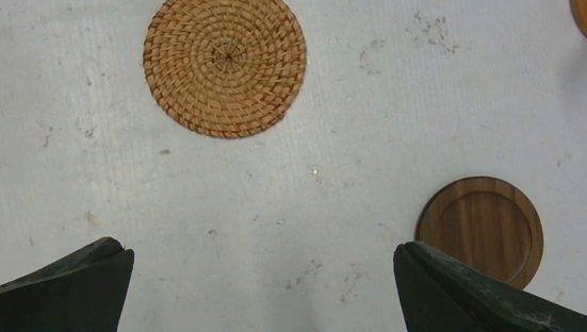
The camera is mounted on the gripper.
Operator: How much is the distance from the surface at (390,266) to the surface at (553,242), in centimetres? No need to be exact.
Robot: 12 centimetres.
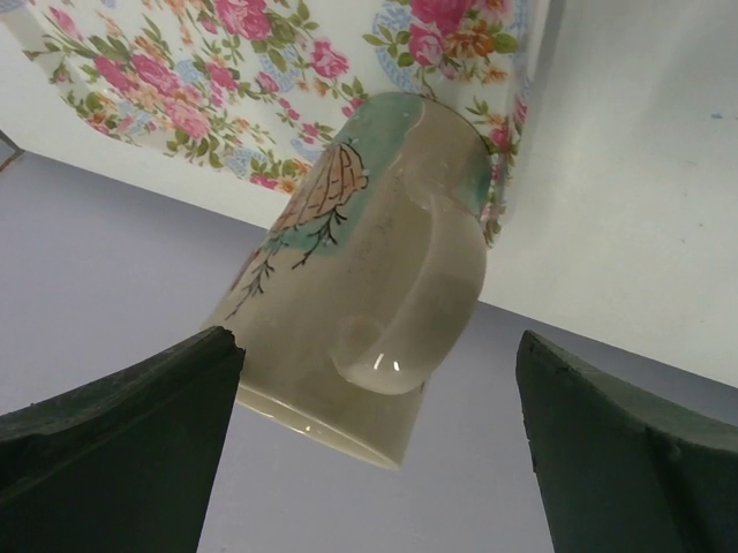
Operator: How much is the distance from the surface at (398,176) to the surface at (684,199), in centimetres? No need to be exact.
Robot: 12 centimetres.
